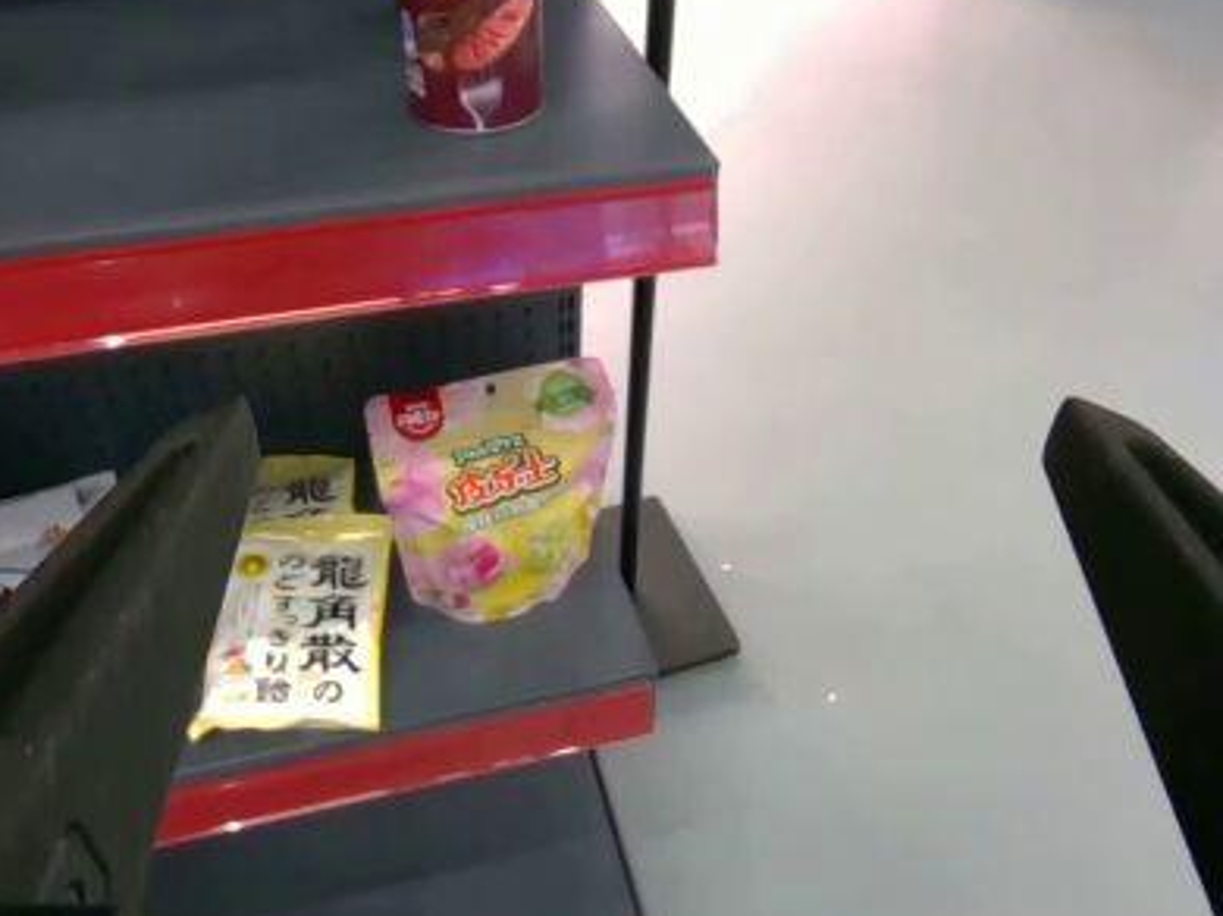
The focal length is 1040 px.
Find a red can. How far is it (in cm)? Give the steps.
Pixel: (450, 79)
Edges: (402, 18), (540, 18)
Size in pixels = 540 - 402 = 138 px
True size ~ 6.3 cm
Distance from the camera = focal length * true size / size in pixels = 1040 * 6.3 / 138 = 47.5 cm
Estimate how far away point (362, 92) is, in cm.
53.2
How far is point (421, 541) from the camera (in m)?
0.776
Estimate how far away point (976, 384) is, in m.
1.948
